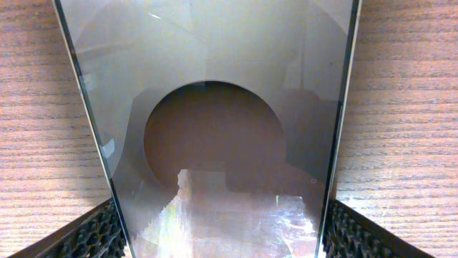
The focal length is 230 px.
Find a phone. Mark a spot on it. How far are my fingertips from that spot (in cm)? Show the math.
Where the fingertips would meet: pixel (228, 211), depth ≈ 9.5 cm
Phone: pixel (213, 77), depth ≈ 6.7 cm
Forward = object depth − fingertip depth = 6.7 − 9.5 = -2.8 cm
Right of the fingertips ≈ -0.4 cm
Down from the fingertips ≈ -4.8 cm
Total distance = √(forward² + right² + down²) = √((-2.8)² + (-0.4)² + (-4.8)²) = 5.6 cm
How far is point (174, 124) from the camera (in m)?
0.073
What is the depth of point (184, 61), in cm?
6.5
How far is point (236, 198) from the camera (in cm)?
8.3
